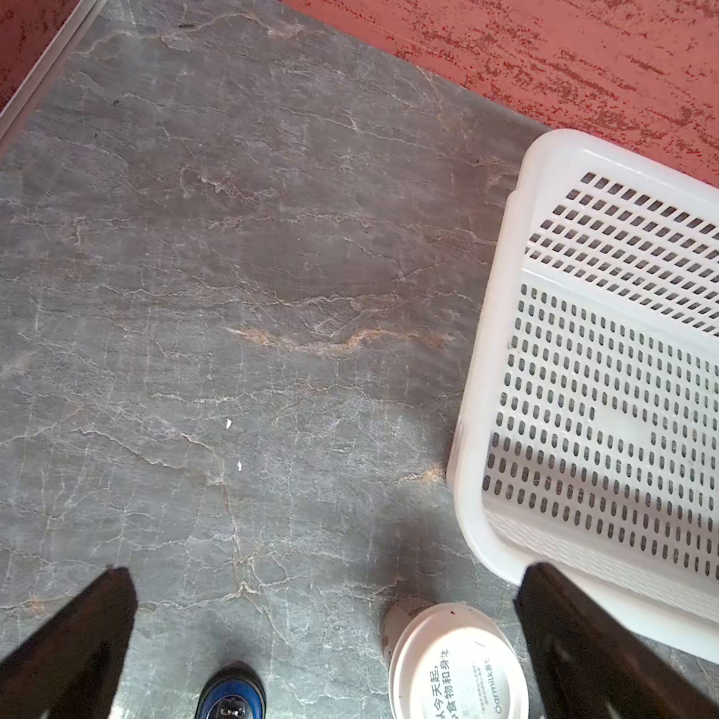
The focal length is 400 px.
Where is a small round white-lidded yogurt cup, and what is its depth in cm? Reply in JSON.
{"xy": [449, 655], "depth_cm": 21.7}
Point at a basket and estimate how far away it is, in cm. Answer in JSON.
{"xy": [681, 440], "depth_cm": 33.6}
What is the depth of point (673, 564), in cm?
31.1
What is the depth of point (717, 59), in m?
0.334
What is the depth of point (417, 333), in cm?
33.1
